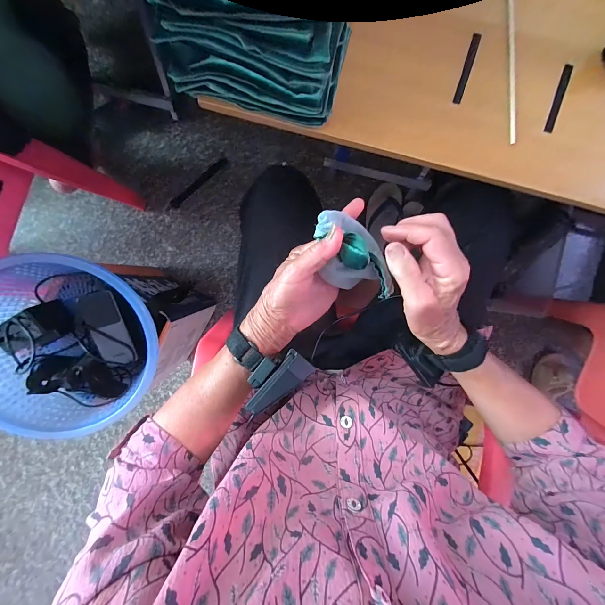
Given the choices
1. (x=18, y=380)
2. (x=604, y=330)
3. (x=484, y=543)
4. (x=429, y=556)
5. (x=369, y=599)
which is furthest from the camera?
(x=604, y=330)

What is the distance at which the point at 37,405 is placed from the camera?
46.1cm

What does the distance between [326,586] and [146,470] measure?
0.621 ft

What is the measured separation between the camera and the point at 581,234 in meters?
0.779

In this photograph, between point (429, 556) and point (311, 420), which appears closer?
point (429, 556)

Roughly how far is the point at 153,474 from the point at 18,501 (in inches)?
40.04

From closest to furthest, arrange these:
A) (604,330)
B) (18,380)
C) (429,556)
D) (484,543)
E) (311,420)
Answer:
1. (429,556)
2. (484,543)
3. (311,420)
4. (18,380)
5. (604,330)

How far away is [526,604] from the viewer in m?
0.180

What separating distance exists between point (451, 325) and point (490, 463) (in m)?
0.240

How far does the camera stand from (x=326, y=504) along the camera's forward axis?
25.5 centimetres

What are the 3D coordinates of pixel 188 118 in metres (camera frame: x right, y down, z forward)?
(-0.307, -0.497, 0.766)

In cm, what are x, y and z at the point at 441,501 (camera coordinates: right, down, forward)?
(12.6, 18.0, 25.8)

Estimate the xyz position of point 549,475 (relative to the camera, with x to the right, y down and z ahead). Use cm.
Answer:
(25.1, 17.5, 28.8)

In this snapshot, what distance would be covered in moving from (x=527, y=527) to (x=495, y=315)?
2.432 feet

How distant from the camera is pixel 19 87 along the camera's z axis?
0.500m

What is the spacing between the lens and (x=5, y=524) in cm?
84.9

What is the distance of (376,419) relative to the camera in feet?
1.023

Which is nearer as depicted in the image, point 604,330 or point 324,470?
point 324,470

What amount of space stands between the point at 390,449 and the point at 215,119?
2.845 feet

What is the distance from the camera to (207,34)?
26.7 centimetres

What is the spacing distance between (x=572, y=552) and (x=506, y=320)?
0.805 m

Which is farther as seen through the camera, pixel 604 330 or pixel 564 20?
pixel 604 330

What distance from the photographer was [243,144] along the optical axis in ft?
2.601
